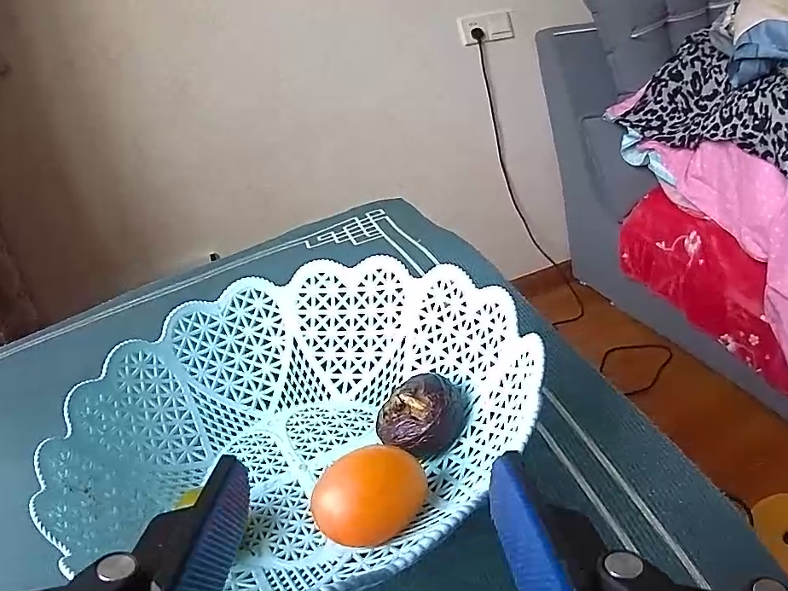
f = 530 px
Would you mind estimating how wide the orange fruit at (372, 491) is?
1.7 in
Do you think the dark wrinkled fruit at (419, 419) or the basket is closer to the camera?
the dark wrinkled fruit
